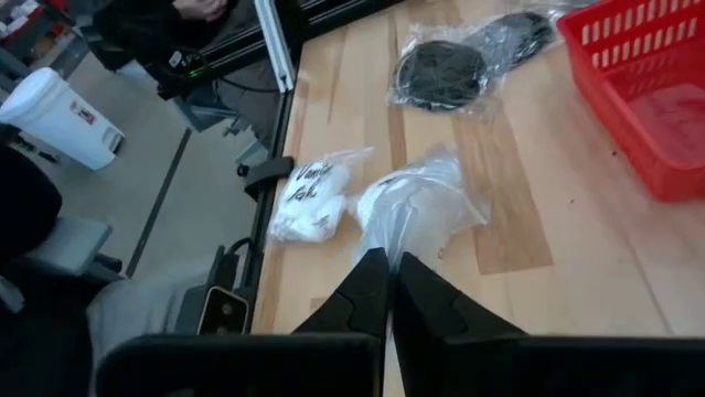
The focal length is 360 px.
Which one's further back, pixel 406,107 or pixel 67,96?
Pixel 67,96.

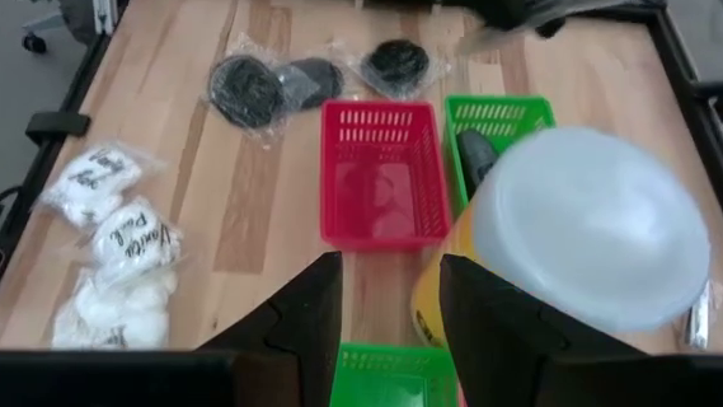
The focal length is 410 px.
Which one's further back, pixel 12,87 or pixel 40,218?
Pixel 12,87.

